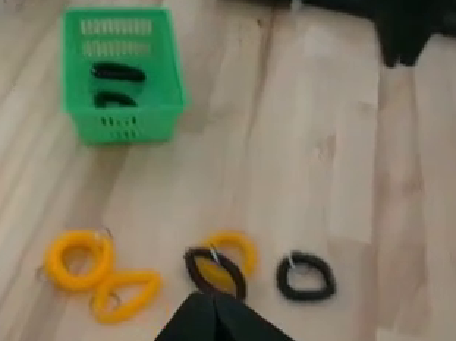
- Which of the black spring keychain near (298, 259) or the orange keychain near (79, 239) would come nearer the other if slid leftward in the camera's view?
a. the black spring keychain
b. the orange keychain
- a
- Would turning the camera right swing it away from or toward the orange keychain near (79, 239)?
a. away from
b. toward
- a
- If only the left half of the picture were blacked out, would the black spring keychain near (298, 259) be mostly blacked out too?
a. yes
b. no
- b
